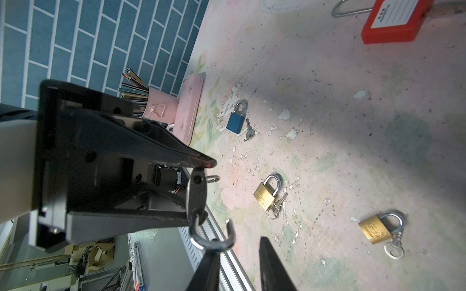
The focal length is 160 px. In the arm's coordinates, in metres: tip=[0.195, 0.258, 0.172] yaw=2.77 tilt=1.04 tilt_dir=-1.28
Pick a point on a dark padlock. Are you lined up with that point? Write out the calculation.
Dark padlock: at (196, 199)
Spot straight below the gripper: (330, 222)
Gap right in the picture ≈ -0.019 m
Gap up in the picture ≈ 0.025 m
Picture right, in the arm's axes = (cos(yaw), sin(yaw)) = (cos(2.77), sin(2.77)) = (-0.932, 0.363)
Picture up, in the arm's axes = (-sin(yaw), cos(yaw)) = (-0.363, -0.932)
Move = gap right × picture right + gap up × picture up = -0.019 × (-0.932, 0.363) + 0.025 × (-0.363, -0.932) = (0.009, -0.030) m
New position = tip + move = (0.195, 0.258) + (0.009, -0.030) = (0.204, 0.228) m
Distance to move = √(0.009² + (-0.030)²) = 0.031 m
Lined up (within 0.02 m)? 0.031 ≥ 0.02, so no
